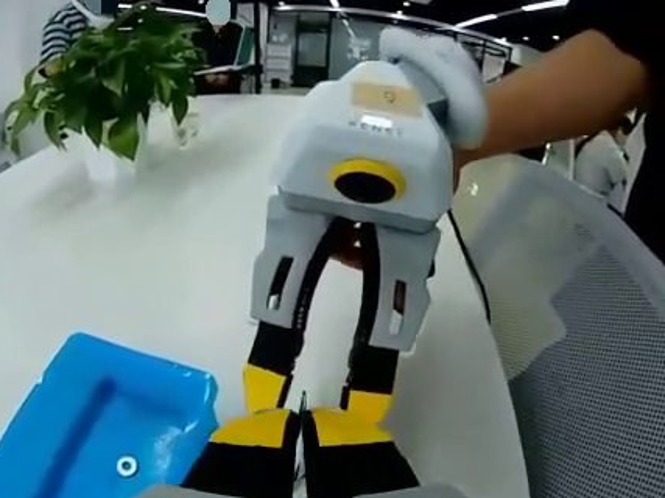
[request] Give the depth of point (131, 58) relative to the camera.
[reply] 37.6 centimetres
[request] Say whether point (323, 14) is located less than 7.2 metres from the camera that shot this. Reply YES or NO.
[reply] YES
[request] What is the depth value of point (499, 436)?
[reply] 20.5 centimetres
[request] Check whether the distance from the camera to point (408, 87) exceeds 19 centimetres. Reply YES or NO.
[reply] NO
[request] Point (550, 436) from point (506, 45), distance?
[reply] 652.3 centimetres
